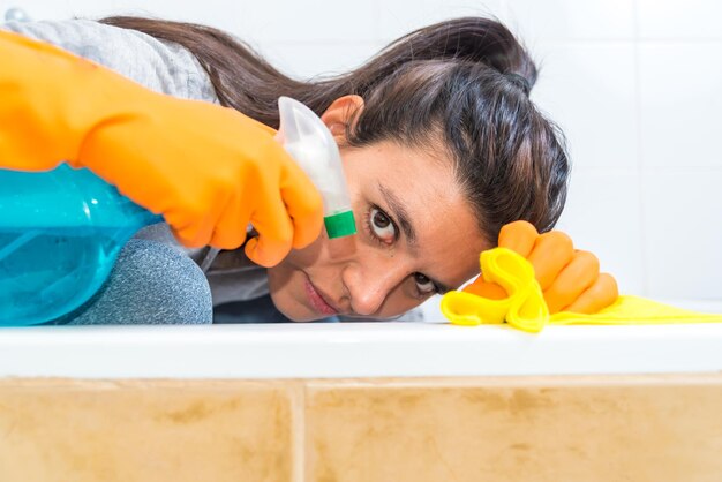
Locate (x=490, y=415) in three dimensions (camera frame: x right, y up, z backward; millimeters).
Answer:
(78, -105, -457)

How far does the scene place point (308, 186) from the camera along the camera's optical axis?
1.79 feet

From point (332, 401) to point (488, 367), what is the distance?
96mm

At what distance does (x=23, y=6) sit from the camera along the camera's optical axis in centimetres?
138

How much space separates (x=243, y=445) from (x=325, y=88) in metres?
0.64

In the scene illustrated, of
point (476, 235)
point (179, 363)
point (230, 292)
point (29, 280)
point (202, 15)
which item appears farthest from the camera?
point (202, 15)

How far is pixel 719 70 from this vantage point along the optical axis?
145cm

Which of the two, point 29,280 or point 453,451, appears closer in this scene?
point 453,451

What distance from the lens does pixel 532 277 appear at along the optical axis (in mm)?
533

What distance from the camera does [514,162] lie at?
864 mm

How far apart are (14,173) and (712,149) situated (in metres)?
1.32

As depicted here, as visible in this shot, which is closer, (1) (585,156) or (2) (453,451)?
(2) (453,451)

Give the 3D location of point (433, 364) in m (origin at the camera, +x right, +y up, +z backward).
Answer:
(0.04, -0.07, -0.45)

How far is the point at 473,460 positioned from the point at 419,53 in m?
0.69

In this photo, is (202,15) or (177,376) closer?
(177,376)

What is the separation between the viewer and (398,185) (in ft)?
2.71

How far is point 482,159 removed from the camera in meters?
0.84

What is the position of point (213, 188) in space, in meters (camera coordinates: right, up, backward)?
(-0.09, 0.03, -0.49)

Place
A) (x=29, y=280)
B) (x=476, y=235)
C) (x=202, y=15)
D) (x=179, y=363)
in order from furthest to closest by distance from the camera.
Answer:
(x=202, y=15) → (x=476, y=235) → (x=29, y=280) → (x=179, y=363)

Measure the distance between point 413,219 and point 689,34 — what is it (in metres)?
0.94

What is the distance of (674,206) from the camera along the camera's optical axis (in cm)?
145

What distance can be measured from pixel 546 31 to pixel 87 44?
945mm

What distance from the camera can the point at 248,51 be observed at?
3.46ft
